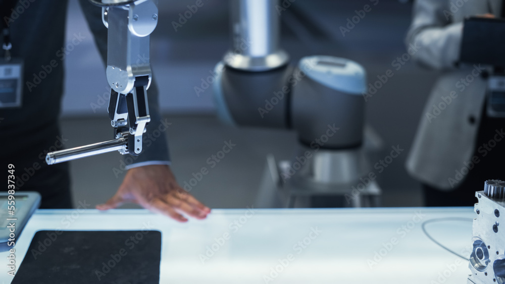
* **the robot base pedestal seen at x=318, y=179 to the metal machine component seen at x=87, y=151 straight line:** 0.9 meters
